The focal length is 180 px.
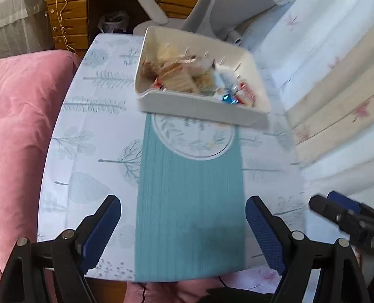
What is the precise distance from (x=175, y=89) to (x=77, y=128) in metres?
0.222

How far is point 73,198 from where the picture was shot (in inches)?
10.86

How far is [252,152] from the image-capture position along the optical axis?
1.414 feet

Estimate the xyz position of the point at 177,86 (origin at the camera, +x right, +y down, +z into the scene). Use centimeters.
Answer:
(-1.9, -12.9, 33.9)

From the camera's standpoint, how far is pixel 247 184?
0.393m

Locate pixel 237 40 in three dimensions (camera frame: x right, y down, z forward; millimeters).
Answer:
(222, -482, 649)

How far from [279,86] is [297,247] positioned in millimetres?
649

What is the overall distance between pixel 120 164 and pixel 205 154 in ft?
0.586

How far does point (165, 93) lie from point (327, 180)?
0.463 meters

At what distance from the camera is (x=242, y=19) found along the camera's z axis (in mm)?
645

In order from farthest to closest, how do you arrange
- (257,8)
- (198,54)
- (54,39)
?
(54,39)
(257,8)
(198,54)

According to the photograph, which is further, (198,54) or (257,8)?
(257,8)

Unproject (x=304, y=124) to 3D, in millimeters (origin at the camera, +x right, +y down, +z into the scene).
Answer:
(353, -82, 452)

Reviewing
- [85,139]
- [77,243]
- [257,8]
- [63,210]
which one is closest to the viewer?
[77,243]

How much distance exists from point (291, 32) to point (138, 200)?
0.681m

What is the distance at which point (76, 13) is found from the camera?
772mm

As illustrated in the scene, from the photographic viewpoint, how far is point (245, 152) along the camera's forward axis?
423mm

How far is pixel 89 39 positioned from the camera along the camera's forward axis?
102.6cm

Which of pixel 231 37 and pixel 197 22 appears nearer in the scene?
pixel 197 22

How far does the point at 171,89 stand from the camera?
1.150 feet

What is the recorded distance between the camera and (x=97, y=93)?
367 millimetres

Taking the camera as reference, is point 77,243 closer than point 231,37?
Yes

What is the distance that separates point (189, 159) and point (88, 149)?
8.28 inches
